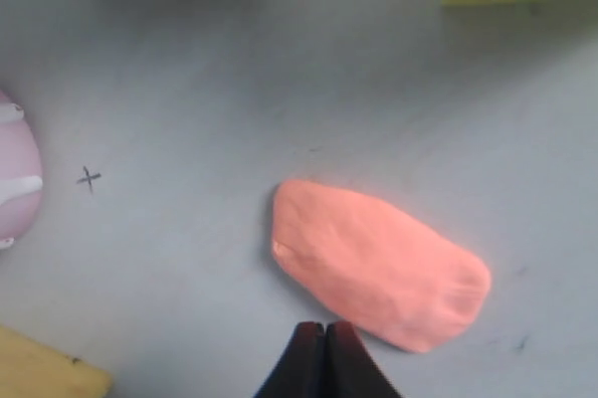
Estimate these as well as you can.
If a sheet were pulled sideways across the picture so it covered the clay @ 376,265 before the yellow block @ 47,387, which side would it come from, right or left?
1. right
2. left
-> 1. right
Trimming a strip off just one side edge, which side, right or left, would you crop to cut out the clay but keep the yellow block @ 47,387?
1. left
2. right
-> 2. right
If objects in the photo were listed from top to bottom, which of the clay or the yellow block @ 47,387 would come later?
1. the clay
2. the yellow block
-> 2. the yellow block
In image coordinates where y increases downward, which object has the bigger y value: the clay or the yellow block @ 47,387?
1. the yellow block
2. the clay
-> 1. the yellow block
